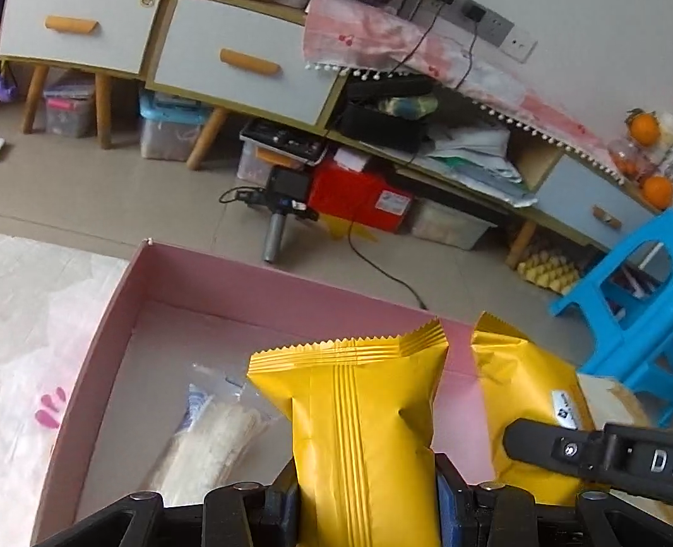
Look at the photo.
- Range to the spot at (180,397) in m? Return JSON.
- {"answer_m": 0.228}
- Tell me the depth offset from the pink box at pixel (96,349) to the blue plastic stool at pixel (663,318). Report lengths in m. Return JSON.
- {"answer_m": 0.670}
- Of the spot at (232,240) and the yellow snack packet at pixel (357,412), which is a longer way from the camera? Return JSON.
- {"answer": "spot at (232,240)"}
- Identify whichever of the spot at (600,385) and the spot at (71,197) lies farther from the camera. Return JSON.
- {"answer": "spot at (71,197)"}
- Which one is deeper in the image, the spot at (84,223) or the spot at (28,415)? Return JSON.
- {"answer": "spot at (84,223)"}
- From where this photo was taken, how far away is the spot at (120,306) in m? Return JSON.
- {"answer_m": 0.217}
